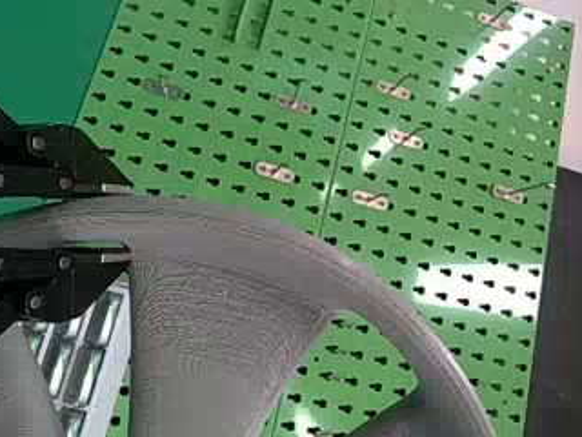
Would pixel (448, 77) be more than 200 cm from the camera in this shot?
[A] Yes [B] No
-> [B]
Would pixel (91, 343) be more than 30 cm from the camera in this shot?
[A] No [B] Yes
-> [B]
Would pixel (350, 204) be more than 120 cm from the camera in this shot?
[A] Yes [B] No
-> [B]
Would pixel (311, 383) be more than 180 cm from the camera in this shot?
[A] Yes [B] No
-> [B]
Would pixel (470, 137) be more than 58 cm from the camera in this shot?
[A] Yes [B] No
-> [A]
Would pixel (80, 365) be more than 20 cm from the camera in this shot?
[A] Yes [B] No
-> [A]
